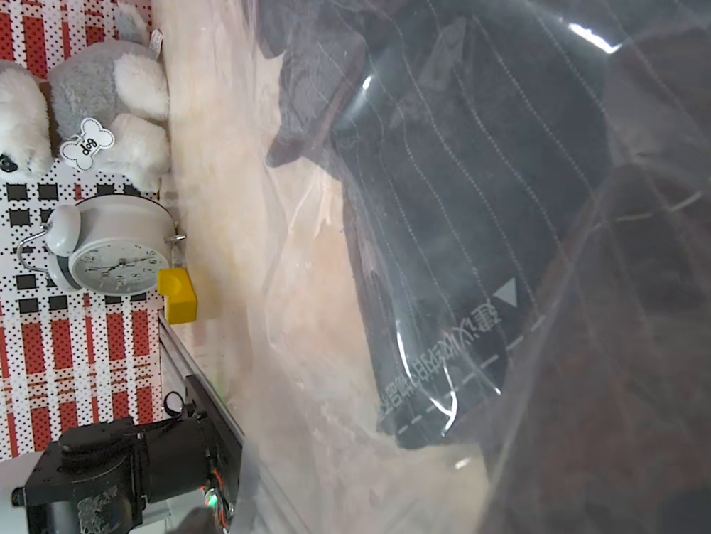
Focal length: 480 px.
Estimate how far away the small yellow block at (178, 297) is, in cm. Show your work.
True size ~ 5.9 cm
Opposite edges: (170, 269), (186, 322)
Size in pixels = sqrt((186 - 170)**2 + (322 - 269)**2) = 55 px
Distance from the camera = focal length * true size / size in pixels = 480 * 5.9 / 55 = 51.5 cm
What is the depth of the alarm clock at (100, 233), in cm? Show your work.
True size ~ 10.3 cm
Opposite edges: (96, 292), (104, 195)
Size in pixels = sqrt((104 - 96)**2 + (292 - 195)**2) = 97 px
Distance from the camera = focal length * true size / size in pixels = 480 * 10.3 / 97 = 51.0 cm
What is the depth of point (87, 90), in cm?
51.5
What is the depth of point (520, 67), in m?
0.105
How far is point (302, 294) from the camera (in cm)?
27.3
